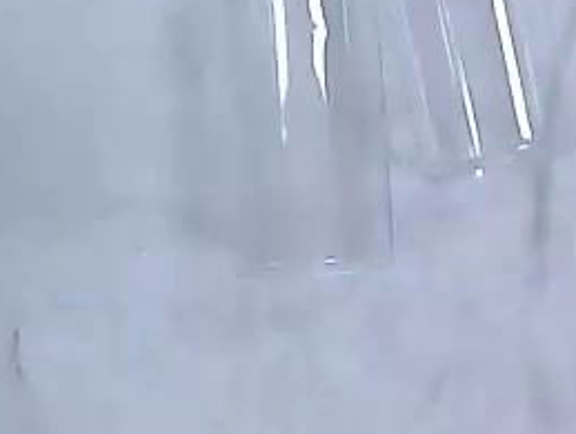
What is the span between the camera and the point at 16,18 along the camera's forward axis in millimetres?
319

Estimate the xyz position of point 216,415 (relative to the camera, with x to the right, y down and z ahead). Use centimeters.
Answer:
(-2.1, 5.7, 29.0)

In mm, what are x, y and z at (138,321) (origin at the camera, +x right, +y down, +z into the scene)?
(-44, 31, 298)

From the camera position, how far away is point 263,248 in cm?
29.5

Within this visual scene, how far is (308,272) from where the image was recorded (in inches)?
11.46

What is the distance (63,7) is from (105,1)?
0.51 inches

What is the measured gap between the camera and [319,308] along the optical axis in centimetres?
28.9

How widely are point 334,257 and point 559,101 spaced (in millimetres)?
78

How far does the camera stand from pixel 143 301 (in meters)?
0.299

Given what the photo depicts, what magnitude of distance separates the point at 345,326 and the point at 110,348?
70mm

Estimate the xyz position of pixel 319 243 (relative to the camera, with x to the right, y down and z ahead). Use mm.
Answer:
(9, 8, 292)

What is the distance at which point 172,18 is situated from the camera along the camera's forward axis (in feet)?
1.017

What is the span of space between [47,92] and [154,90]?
32mm

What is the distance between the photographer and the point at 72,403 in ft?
0.974

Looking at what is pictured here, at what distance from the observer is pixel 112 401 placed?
295mm

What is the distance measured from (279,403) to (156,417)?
36 mm

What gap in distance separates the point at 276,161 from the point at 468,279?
0.065 metres

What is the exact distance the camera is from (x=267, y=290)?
0.293 metres
